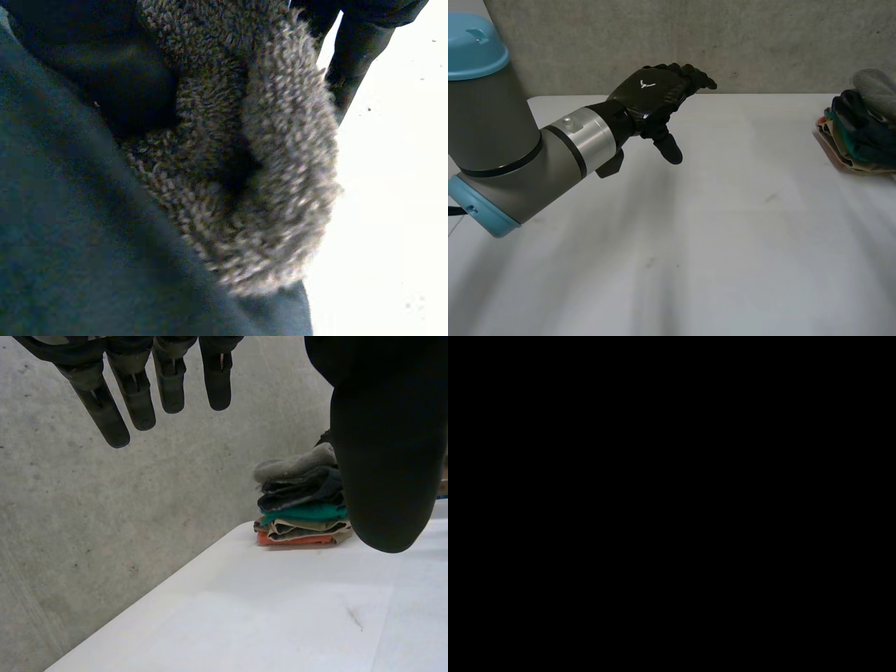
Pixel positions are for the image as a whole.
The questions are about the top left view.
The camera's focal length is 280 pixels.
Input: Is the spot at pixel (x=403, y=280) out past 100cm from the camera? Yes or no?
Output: no
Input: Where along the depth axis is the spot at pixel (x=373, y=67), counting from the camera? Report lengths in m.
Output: Looks like 0.505m.
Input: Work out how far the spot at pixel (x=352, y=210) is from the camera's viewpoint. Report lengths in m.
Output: Close to 0.500m.
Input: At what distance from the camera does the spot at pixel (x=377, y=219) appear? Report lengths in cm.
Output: The camera is 49.6cm from the spot at pixel (x=377, y=219).
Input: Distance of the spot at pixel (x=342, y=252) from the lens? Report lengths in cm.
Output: The camera is 49.9cm from the spot at pixel (x=342, y=252).
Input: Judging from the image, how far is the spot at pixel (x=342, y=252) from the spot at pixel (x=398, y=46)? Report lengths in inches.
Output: Close to 15.4in.
